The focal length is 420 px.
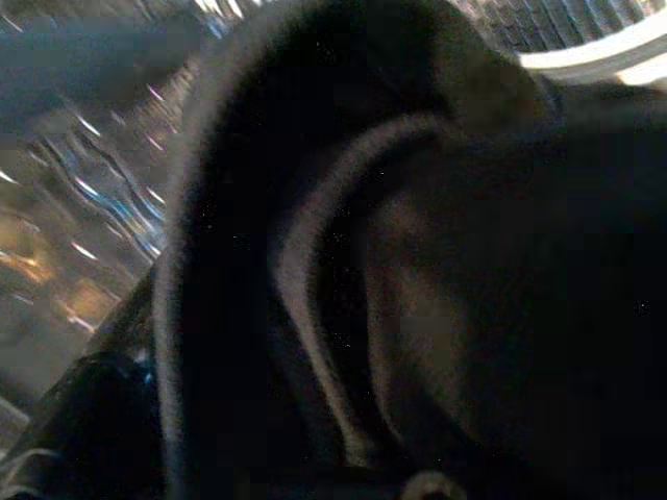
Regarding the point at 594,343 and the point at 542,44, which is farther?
the point at 542,44

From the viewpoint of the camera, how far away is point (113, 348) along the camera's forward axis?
0.199ft

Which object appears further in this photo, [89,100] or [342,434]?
[89,100]

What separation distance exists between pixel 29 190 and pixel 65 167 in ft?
0.09

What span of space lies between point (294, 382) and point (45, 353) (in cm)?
18.6

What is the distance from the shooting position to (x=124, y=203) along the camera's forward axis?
10.63 inches

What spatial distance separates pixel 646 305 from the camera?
0.179ft

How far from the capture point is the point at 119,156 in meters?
0.28

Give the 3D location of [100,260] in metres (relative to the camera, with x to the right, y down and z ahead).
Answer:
(-0.135, 0.010, 0.242)

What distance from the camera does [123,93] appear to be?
0.30m

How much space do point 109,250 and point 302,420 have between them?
0.22 meters

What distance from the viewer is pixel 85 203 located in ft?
0.82

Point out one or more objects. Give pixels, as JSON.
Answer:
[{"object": "dark garment", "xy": [417, 260]}]

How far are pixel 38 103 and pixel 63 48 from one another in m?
0.04

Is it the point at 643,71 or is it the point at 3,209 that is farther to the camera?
the point at 643,71

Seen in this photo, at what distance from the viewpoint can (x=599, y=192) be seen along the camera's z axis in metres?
0.06

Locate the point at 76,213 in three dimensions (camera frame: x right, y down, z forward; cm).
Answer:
(-15.0, -1.8, 24.4)

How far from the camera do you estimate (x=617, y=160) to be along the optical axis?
0.06 meters
